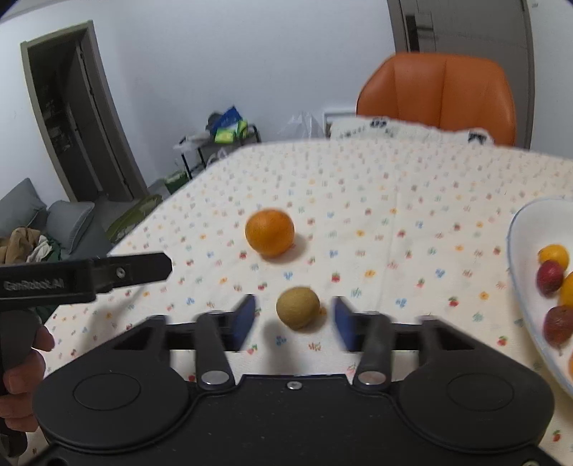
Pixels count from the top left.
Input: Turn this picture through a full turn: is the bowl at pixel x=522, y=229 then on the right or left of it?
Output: right
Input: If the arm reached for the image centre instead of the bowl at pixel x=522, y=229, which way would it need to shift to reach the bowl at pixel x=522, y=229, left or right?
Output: right
